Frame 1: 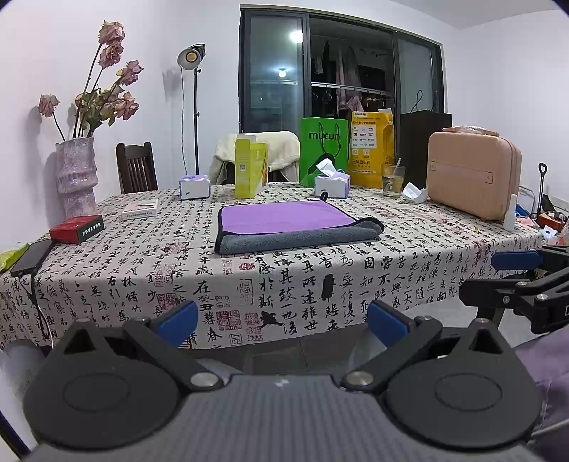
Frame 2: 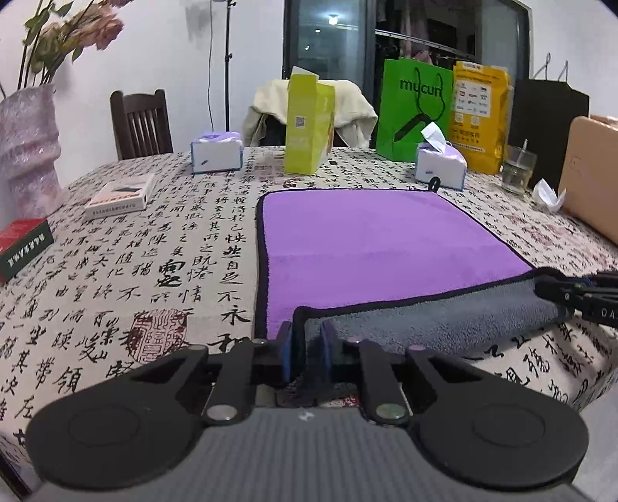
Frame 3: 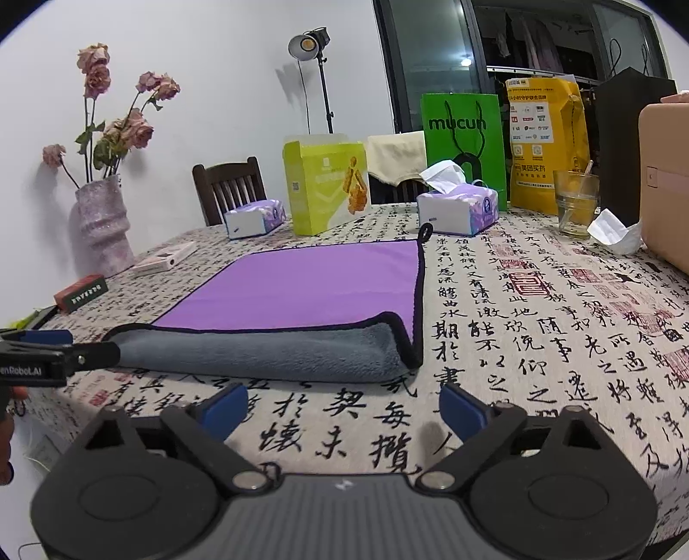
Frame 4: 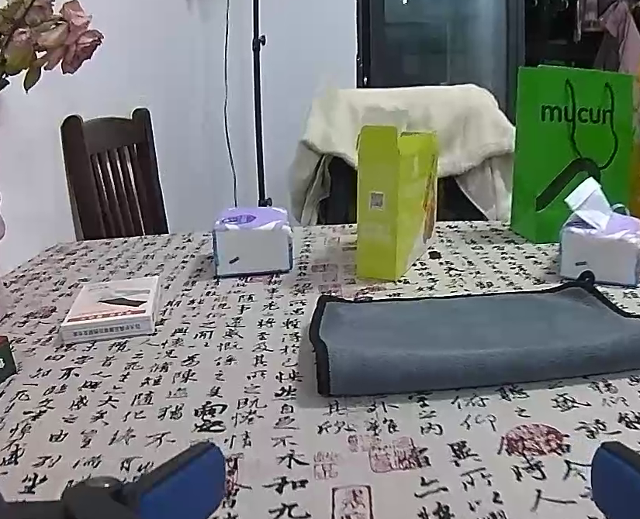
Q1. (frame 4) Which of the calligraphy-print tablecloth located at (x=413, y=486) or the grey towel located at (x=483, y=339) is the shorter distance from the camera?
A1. the calligraphy-print tablecloth

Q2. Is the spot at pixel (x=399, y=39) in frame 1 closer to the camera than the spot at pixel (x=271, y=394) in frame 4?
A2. nope

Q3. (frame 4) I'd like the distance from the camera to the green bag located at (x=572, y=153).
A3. approximately 80 centimetres

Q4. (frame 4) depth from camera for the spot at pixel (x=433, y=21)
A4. approximately 226 centimetres

